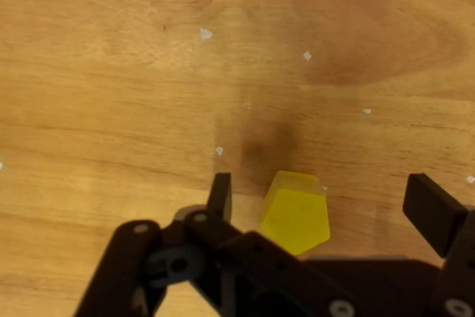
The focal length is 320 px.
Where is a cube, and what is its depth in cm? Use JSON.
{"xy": [296, 219], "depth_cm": 18.0}
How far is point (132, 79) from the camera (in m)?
0.206
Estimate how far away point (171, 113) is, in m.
0.210
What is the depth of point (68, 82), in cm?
20.8
